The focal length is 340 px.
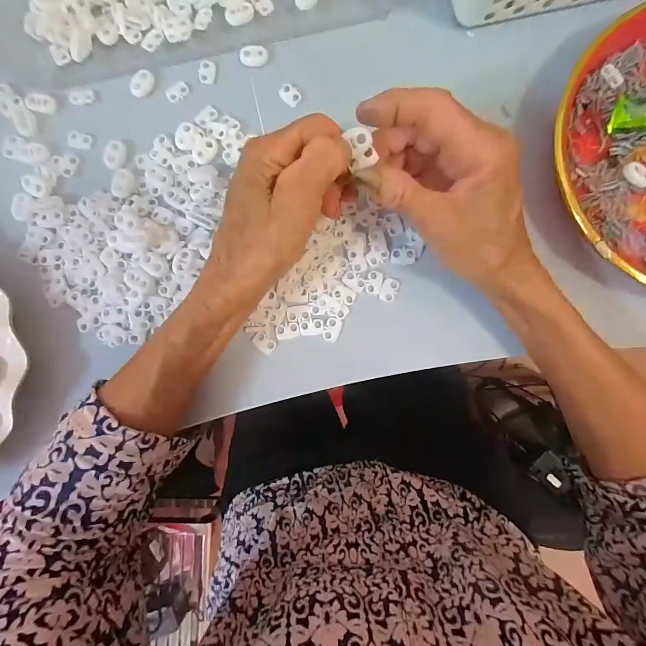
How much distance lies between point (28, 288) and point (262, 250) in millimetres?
199

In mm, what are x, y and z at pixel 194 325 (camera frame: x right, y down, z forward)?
(-73, 1, 197)

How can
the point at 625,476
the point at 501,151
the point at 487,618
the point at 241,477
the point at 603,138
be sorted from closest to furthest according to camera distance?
the point at 501,151, the point at 487,618, the point at 625,476, the point at 603,138, the point at 241,477

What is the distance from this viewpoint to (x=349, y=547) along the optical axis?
29.8 cm

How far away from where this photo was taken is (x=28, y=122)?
0.268 meters

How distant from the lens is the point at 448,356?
0.851ft

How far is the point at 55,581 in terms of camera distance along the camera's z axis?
0.636 ft

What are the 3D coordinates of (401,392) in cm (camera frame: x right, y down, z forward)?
(12.0, 10.7, 52.6)

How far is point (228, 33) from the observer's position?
0.271 meters

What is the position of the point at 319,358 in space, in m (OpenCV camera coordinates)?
(-0.003, 0.027, 0.266)

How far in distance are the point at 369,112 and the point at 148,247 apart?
18.0 centimetres

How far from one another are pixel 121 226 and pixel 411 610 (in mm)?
335

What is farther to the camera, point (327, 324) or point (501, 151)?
point (327, 324)

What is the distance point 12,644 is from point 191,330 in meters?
0.171

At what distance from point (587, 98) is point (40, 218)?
1.411 ft

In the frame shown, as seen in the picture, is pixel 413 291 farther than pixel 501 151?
Yes

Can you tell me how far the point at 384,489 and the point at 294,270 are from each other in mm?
239

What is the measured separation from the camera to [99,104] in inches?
10.77

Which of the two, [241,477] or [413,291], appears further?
[241,477]

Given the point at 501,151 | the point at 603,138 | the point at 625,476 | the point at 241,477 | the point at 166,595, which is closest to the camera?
the point at 501,151

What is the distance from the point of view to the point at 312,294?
10.43 inches

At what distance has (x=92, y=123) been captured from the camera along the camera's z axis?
0.272 metres

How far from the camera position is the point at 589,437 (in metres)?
0.242
